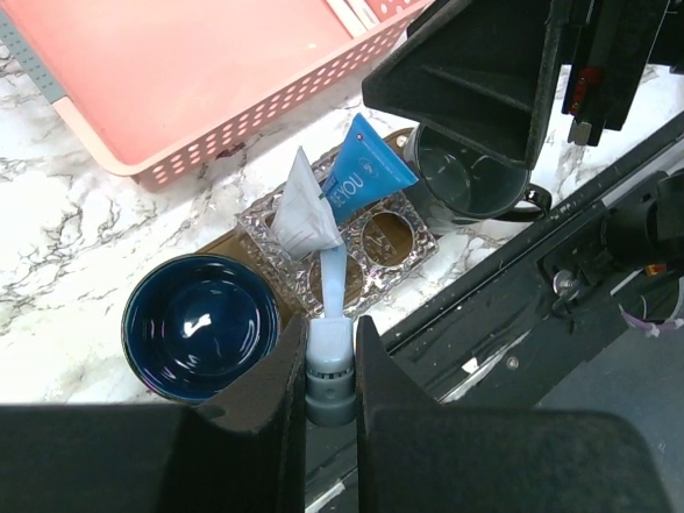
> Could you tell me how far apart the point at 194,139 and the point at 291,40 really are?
17.1 centimeters.
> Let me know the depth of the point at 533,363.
43.3 centimeters.
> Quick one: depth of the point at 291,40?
42.1 centimeters.
